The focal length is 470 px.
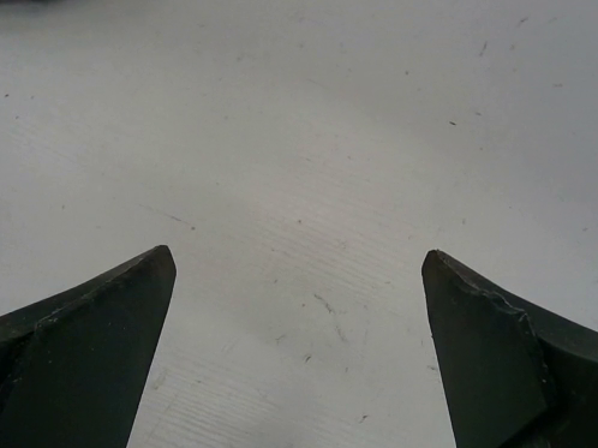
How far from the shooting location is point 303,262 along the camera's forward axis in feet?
1.048

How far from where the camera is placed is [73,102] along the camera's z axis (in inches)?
13.38

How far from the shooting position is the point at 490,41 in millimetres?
353

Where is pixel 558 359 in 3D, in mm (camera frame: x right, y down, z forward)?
(40, 21, 70)

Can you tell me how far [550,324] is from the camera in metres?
0.087

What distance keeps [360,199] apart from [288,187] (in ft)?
0.167

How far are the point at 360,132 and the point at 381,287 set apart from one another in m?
0.111

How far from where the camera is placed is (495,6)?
14.12 inches

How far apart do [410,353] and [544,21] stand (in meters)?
0.278

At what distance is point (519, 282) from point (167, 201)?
24.8 centimetres

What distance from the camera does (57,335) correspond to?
0.277 feet

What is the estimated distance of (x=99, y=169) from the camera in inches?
13.01

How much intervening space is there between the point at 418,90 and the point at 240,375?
0.776 feet

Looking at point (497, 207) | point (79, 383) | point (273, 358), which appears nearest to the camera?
point (79, 383)

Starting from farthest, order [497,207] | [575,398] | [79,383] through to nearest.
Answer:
1. [497,207]
2. [79,383]
3. [575,398]

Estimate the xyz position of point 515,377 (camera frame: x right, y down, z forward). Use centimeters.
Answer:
(4.0, 2.8, 8.5)

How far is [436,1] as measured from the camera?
359 millimetres

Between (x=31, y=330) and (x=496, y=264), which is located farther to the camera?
(x=496, y=264)

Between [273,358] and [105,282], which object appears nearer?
[105,282]

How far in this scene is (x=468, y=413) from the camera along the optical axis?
109mm

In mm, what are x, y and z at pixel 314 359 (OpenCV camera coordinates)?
(10, 88, 308)
